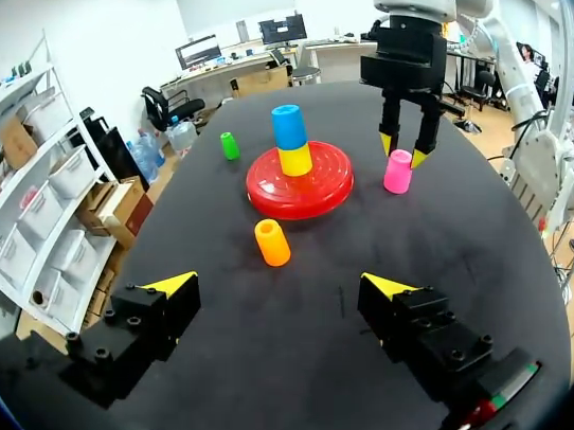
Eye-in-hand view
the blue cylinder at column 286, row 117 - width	4.2 cm.
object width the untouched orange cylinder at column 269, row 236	3.0 cm.
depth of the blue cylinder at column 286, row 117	28.2 cm.
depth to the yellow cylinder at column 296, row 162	32.5 cm.
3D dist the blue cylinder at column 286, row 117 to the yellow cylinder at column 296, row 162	7.1 cm.
